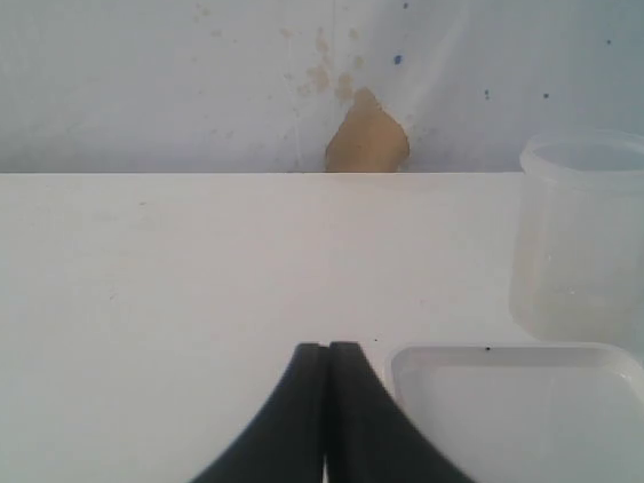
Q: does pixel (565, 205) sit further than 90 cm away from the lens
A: no
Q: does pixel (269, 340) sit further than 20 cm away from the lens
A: yes
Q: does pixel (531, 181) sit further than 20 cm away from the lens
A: yes
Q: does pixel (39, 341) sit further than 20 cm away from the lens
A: yes
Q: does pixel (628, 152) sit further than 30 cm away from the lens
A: yes
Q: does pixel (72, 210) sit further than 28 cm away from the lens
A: yes
